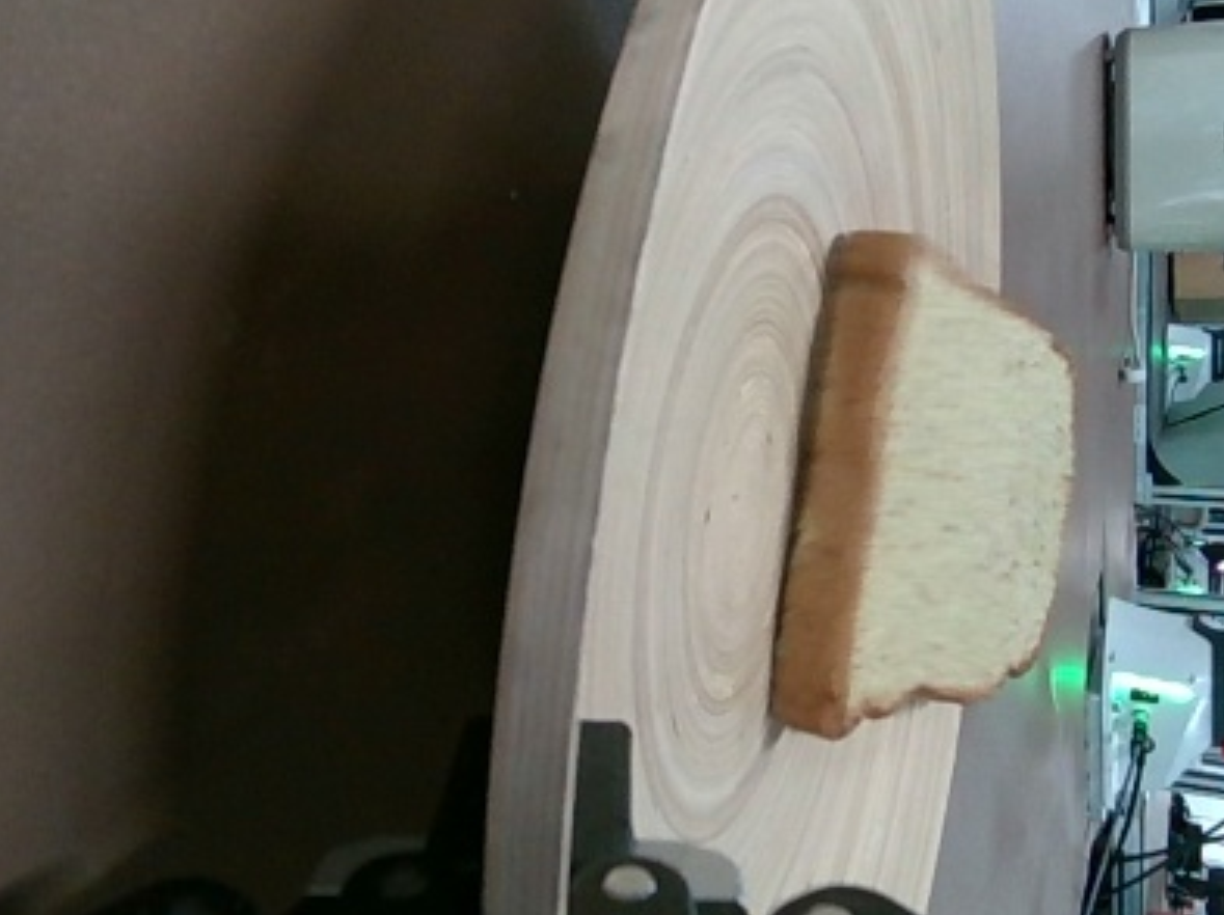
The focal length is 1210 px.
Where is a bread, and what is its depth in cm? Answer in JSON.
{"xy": [939, 415], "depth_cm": 28.1}
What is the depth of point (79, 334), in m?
0.121
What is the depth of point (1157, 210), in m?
1.299
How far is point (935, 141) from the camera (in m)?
0.300
